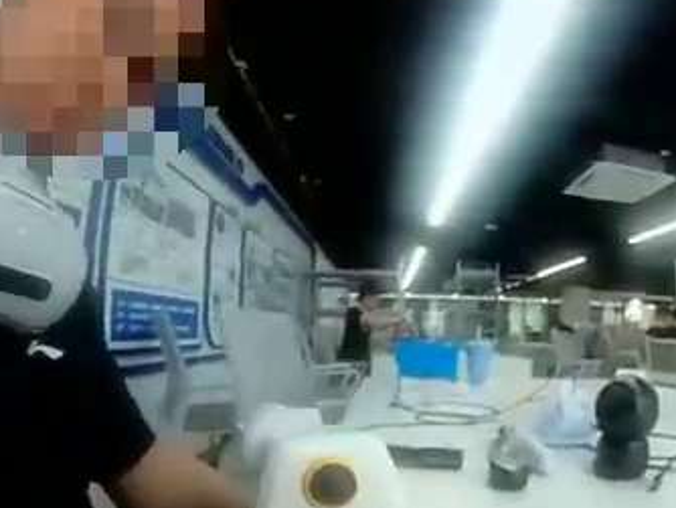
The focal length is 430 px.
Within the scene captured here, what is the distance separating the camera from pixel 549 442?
1.930 ft

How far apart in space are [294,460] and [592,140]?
3.740 metres

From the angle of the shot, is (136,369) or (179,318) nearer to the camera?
(136,369)

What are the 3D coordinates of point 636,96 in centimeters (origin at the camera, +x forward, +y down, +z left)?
(233.7, -123.9, -201.4)

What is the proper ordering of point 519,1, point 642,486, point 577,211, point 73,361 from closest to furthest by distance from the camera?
point 73,361
point 642,486
point 519,1
point 577,211

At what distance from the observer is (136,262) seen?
1920mm

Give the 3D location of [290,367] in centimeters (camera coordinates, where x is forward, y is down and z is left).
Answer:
(140.5, 37.9, 16.4)

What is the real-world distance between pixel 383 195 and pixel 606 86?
9.327 ft

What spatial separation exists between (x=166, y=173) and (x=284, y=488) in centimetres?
230.8

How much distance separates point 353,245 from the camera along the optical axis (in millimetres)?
5906

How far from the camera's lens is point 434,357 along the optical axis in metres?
1.396

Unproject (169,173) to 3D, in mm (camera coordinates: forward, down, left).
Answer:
(2241, -481, 937)

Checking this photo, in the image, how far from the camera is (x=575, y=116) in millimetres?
2802

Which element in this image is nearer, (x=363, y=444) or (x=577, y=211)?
(x=363, y=444)

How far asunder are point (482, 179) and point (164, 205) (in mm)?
3147

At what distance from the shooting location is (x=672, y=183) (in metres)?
3.144

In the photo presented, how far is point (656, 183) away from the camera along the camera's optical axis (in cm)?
312.0

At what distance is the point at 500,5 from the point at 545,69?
28.10 inches

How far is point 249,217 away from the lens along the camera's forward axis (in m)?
3.584

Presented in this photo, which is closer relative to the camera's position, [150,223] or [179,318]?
[150,223]

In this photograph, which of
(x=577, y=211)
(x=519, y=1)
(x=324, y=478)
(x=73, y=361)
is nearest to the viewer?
(x=324, y=478)

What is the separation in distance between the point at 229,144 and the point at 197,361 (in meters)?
1.599

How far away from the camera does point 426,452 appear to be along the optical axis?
55.5 cm
